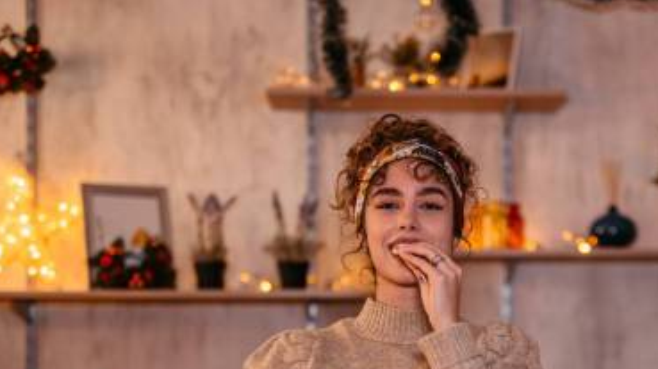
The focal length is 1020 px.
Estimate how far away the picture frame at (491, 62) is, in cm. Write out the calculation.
Edges: (457, 72), (513, 72)
Real size ≈ 22.7 cm
Size in pixels = 513 - 457 = 56 px
Depth = focal length × real size / size in pixels = 1020 × 22.7 / 56 = 413.5 cm
